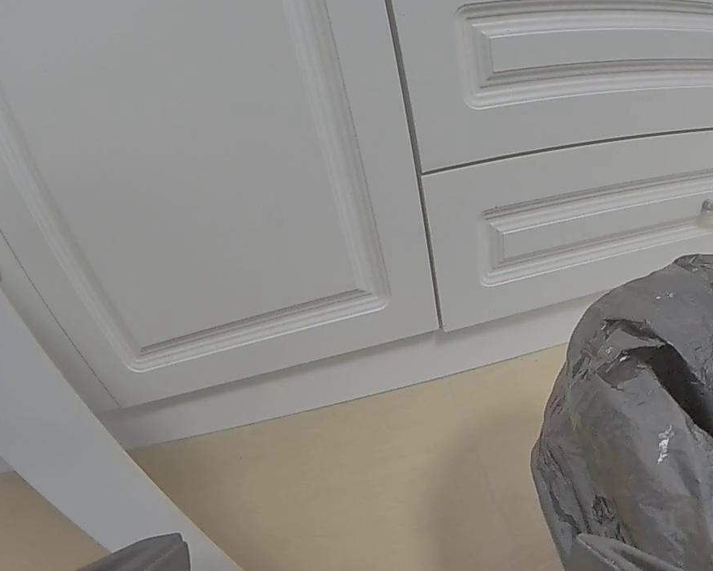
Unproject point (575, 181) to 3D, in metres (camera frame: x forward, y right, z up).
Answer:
(0.386, 0.216, 0.109)

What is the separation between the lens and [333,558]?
34.2cm

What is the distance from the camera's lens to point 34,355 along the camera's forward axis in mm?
88

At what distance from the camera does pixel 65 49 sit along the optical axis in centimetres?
28.1

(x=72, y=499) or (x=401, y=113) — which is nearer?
(x=72, y=499)

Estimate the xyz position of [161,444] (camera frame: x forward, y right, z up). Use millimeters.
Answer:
(514, -267, -208)

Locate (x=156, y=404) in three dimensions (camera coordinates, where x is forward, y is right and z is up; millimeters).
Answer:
(479, -249, -142)

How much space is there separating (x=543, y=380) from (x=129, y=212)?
481 mm

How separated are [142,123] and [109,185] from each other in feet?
0.212

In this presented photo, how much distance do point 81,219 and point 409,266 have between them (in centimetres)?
31.8

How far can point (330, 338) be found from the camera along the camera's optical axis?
44.9 centimetres

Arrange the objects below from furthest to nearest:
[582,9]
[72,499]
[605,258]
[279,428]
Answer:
1. [279,428]
2. [605,258]
3. [582,9]
4. [72,499]

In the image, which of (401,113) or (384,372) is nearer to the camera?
(401,113)

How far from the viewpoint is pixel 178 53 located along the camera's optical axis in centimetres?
29.9

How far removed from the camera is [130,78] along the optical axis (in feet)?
0.991

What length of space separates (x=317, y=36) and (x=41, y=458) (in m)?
0.328

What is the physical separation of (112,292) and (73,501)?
35.4 centimetres

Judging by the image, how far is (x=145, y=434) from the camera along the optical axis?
503 millimetres

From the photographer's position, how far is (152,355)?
0.437 meters

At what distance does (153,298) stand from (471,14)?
38.7cm

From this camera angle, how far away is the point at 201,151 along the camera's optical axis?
34.0cm

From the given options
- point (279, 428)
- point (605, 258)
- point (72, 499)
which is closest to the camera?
point (72, 499)

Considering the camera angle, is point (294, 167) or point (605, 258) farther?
point (605, 258)
